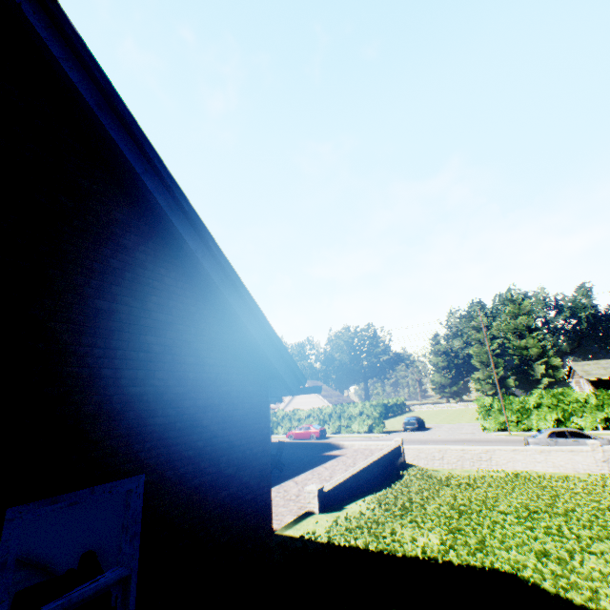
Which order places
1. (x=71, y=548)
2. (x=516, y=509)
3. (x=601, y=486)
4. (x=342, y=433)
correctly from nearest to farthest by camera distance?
(x=71, y=548) < (x=516, y=509) < (x=601, y=486) < (x=342, y=433)

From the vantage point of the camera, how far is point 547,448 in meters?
16.0

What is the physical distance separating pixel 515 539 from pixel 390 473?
909 cm

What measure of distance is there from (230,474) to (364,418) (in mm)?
35760

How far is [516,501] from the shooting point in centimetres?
908

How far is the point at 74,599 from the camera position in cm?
239

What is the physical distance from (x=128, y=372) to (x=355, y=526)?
7.36 m

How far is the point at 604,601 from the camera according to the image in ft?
14.5

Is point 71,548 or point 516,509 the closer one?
point 71,548

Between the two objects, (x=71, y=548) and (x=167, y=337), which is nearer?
(x=167, y=337)

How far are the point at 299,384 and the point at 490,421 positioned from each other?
110ft

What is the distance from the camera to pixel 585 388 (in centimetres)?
4044

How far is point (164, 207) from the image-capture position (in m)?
3.31

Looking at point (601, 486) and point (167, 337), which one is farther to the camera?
point (601, 486)

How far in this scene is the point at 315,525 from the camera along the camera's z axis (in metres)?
7.92

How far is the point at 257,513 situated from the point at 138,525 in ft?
5.98

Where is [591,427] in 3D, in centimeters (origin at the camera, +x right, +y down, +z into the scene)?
(2497, 1068, 2659)

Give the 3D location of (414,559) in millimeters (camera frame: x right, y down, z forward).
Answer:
(2067, 4829, 5777)

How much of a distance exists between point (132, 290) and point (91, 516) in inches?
234

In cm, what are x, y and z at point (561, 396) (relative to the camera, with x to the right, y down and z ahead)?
(2496, 885, 2964)

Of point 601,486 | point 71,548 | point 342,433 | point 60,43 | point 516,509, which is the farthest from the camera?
point 342,433

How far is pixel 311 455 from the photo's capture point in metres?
17.2

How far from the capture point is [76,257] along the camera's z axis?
2.93m
